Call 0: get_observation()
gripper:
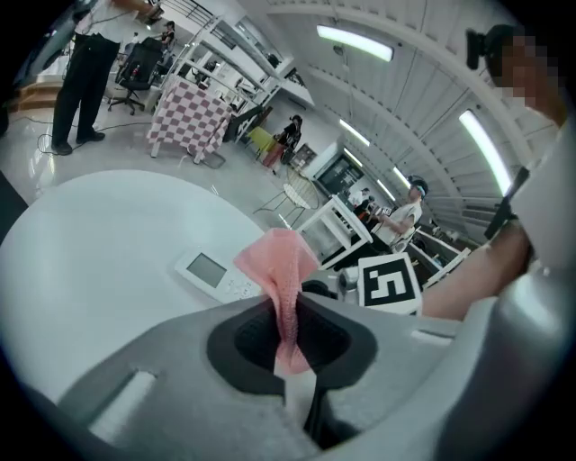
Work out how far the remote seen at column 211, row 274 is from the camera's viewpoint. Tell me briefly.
About 6.9 inches.
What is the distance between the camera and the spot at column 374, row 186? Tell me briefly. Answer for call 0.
The depth is 171.0 inches.
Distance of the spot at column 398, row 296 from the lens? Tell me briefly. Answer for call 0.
Its depth is about 4.1 inches.
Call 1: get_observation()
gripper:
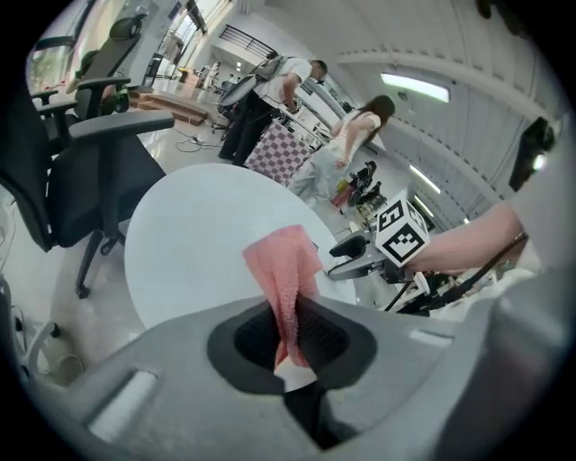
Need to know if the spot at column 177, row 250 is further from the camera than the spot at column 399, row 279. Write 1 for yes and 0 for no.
0
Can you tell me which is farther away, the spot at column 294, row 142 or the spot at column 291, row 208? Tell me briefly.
The spot at column 294, row 142 is further.
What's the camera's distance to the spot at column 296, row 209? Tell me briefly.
Looks like 16.5 inches.
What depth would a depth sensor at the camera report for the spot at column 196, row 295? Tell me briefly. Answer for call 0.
5.9 inches.
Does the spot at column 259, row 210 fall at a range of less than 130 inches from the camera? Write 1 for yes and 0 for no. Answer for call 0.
1
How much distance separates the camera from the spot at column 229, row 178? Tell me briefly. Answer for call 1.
Roughly 12.0 inches from the viewpoint.
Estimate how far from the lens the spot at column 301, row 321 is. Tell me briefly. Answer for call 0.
The spot at column 301, row 321 sits about 3.2 inches away.
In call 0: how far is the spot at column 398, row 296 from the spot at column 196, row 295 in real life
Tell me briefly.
I'd say 9.3 inches.
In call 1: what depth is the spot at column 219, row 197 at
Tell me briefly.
About 9.9 inches.
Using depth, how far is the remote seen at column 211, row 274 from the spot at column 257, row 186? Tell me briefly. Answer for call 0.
approx 88.4 inches
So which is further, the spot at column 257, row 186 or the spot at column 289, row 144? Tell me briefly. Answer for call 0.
The more distant is the spot at column 289, row 144.
